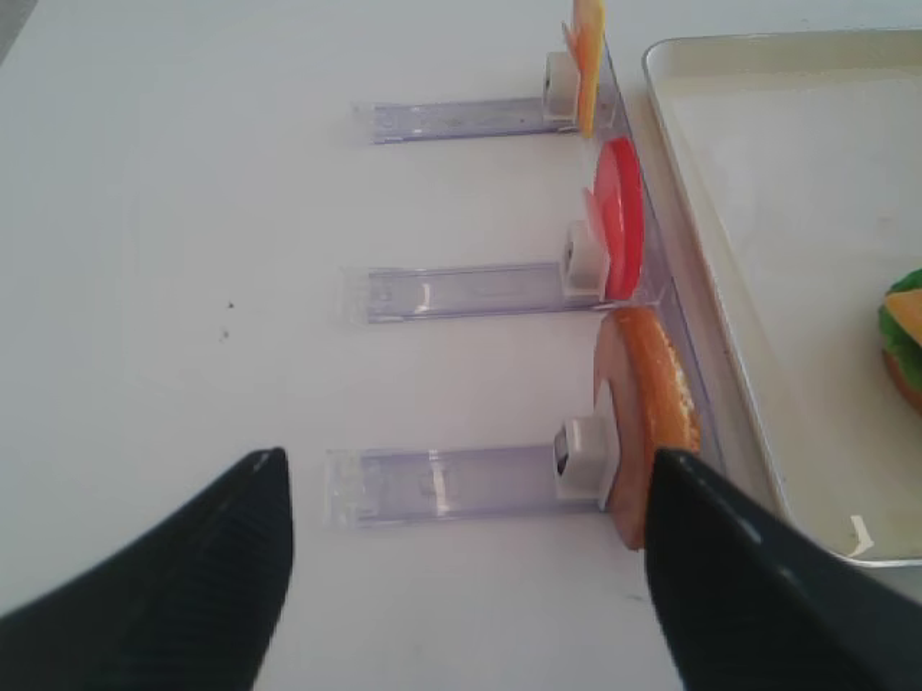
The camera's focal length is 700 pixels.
### For the lettuce located at 901,346, what's the left/right correction for the gripper? A rough figure will do. Reply in plain English.
Maybe 0.19m to the right.

### How much more forward travel do the fingers need to be level with the lettuce located at 901,346? A rough figure will do. Reply in plain English.
Around 0.17m forward.

